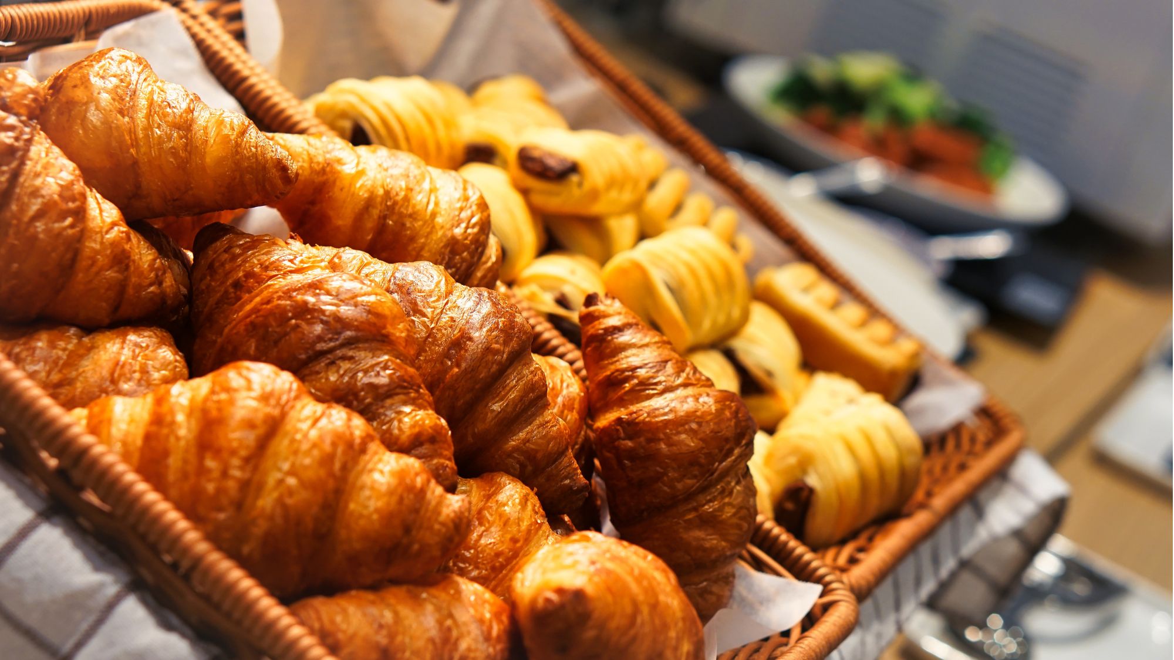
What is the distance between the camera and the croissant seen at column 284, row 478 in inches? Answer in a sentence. It's about 15.3 inches away.
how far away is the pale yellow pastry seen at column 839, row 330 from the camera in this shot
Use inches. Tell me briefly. About 25.4 inches.
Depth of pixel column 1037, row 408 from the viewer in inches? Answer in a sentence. The camera is 35.8 inches from pixel column 1037, row 408.
